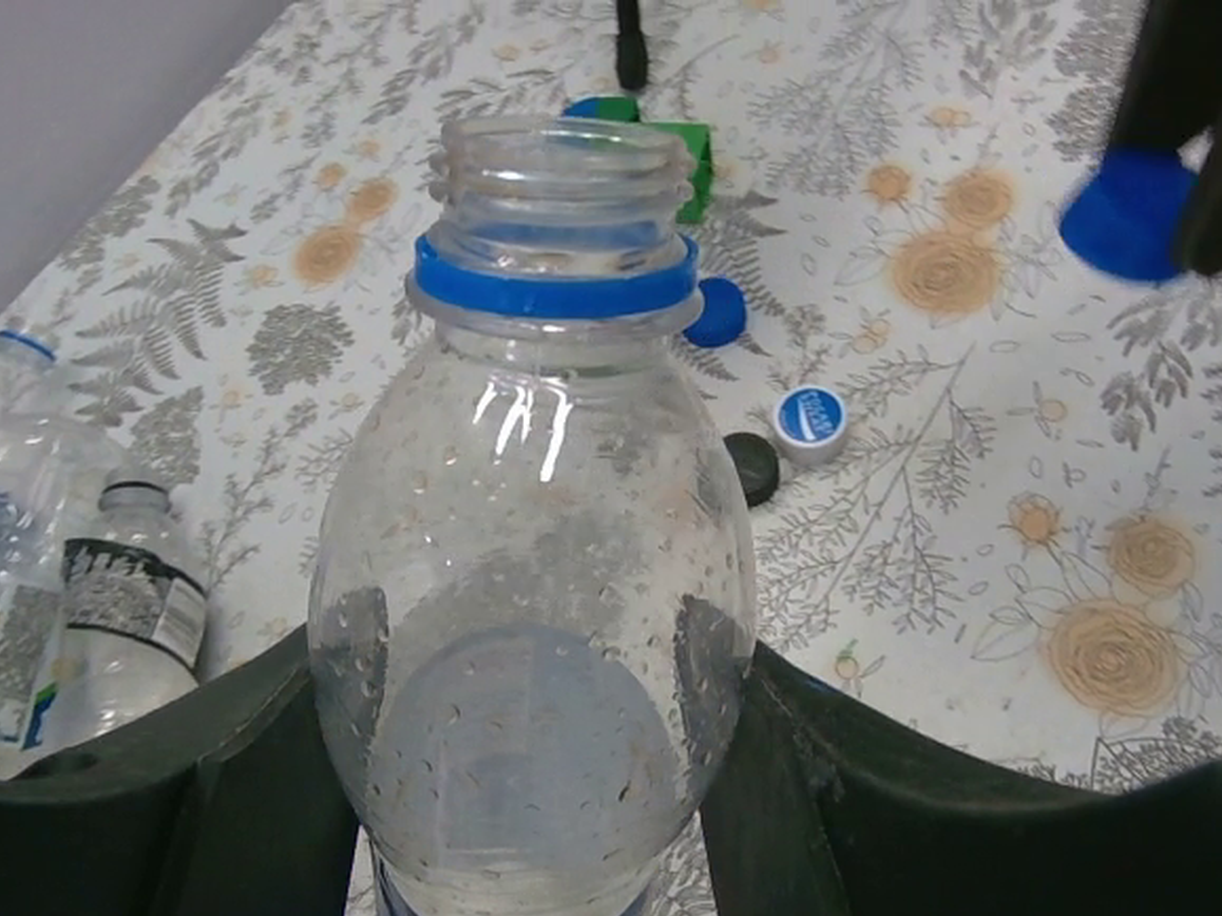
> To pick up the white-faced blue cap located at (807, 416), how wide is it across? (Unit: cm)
3
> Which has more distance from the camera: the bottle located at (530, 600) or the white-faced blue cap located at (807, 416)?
white-faced blue cap
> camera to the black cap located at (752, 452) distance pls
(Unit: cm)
34
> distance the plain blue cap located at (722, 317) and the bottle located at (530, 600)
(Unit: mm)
306
